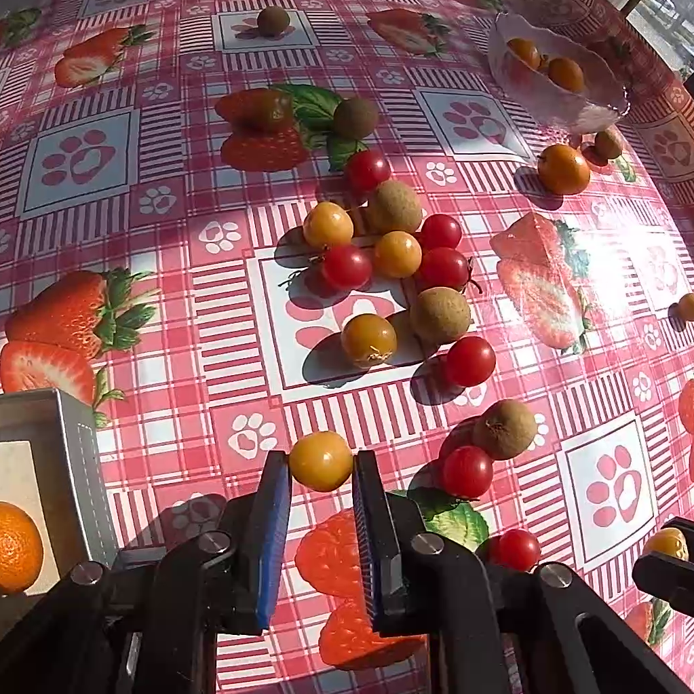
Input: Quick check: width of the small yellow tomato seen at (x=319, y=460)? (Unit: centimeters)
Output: 1.8
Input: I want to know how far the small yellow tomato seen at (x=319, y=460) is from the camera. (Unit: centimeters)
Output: 11.5
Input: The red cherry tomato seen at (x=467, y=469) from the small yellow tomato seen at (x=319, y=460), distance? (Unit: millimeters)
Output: 76
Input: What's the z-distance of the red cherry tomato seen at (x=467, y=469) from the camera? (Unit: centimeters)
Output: 15.9
